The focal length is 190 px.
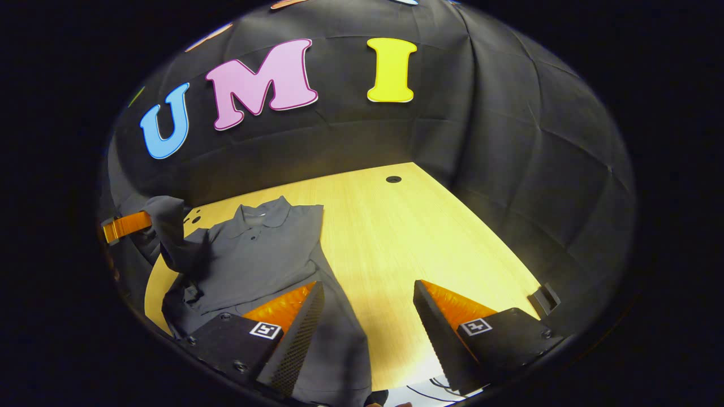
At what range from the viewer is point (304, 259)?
1.057 ft

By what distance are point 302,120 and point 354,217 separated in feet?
1.288

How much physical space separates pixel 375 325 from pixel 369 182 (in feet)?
1.691

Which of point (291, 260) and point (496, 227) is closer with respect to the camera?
point (291, 260)

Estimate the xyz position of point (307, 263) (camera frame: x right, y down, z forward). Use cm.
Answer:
(-10.1, 11.6, 31.4)

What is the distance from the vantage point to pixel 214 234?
0.446 metres

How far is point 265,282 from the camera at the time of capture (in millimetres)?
294

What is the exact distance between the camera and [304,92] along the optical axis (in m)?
0.424

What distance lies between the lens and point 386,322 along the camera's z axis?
22.2 centimetres

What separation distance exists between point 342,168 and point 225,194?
0.542 meters

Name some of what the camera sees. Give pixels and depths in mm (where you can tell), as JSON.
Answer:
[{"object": "cable", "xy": [425, 395]}, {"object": "wooden table", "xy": [407, 226], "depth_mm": 416}, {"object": "dark grey polo shirt", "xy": [266, 257], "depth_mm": 355}]

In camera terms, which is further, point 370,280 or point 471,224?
point 471,224

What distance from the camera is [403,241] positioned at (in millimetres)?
375

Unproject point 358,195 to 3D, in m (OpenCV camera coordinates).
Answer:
(-0.013, -0.045, 0.565)

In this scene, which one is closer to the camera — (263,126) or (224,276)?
(224,276)

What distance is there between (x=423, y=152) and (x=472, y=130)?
0.244 metres

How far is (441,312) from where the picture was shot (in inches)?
3.33

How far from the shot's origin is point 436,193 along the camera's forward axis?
52.9cm
